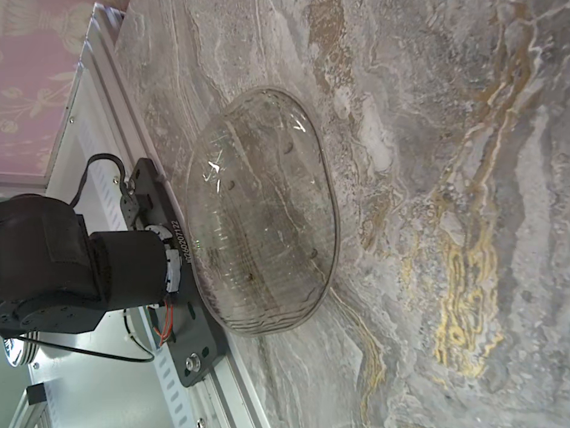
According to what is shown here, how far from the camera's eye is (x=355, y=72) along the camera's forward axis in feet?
0.766

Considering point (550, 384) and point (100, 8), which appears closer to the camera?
point (550, 384)

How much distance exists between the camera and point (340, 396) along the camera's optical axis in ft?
0.782

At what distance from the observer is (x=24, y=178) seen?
624 millimetres

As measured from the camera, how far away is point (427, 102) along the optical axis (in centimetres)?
20.4

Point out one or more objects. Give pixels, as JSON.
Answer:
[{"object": "clear glass plate", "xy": [261, 215]}]

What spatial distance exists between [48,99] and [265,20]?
40.4 cm

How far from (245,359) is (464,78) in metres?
0.224

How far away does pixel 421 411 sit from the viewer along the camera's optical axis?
0.203 metres

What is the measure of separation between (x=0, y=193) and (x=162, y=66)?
1.264ft

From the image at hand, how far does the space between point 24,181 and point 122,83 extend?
0.300 metres

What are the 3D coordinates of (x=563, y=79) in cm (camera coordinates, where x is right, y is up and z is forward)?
(10.9, 4.9, 16.5)

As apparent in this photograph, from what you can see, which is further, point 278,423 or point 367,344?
point 278,423

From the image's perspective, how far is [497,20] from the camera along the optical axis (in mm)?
182

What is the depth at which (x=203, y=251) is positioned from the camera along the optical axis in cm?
33.5

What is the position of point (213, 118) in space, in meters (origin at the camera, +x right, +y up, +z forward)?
(-0.056, 0.069, 0.325)

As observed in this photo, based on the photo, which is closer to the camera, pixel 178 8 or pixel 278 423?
pixel 278 423

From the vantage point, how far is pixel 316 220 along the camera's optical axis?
0.252 m
